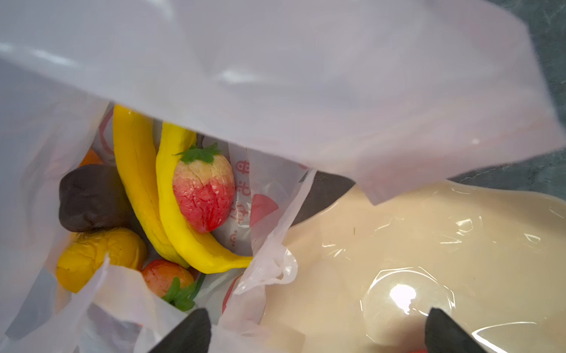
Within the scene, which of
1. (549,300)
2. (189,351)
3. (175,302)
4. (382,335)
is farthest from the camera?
(175,302)

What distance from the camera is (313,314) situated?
0.718 feet

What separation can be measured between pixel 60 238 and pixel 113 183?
0.218ft

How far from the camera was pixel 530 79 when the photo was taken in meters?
0.169

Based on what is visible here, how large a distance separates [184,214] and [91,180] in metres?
0.097

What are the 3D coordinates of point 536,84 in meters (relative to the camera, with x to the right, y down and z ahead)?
(0.194, -0.066, 0.168)

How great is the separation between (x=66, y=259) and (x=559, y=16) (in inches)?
17.58

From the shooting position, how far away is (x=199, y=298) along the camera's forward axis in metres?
0.260

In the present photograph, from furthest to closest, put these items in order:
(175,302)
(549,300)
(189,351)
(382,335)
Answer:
(175,302)
(382,335)
(549,300)
(189,351)

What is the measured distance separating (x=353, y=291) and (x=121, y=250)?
0.730 feet

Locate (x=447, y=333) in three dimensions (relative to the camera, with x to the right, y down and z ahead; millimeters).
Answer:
(52, 47, 73)

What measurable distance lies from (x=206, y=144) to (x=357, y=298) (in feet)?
0.660

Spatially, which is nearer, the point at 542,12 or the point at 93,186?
the point at 542,12

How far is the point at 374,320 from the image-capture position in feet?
0.708

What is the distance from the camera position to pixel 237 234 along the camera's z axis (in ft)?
0.865

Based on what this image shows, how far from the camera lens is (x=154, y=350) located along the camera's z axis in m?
0.076

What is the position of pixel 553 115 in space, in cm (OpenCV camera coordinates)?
(20.6, -4.4, 16.6)

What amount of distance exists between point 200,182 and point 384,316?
194 mm

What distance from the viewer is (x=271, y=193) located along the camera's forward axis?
0.228 meters

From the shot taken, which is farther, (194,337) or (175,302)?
(175,302)

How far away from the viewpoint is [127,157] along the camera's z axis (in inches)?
10.39

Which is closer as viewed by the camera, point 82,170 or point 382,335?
point 382,335

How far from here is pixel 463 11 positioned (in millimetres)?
182
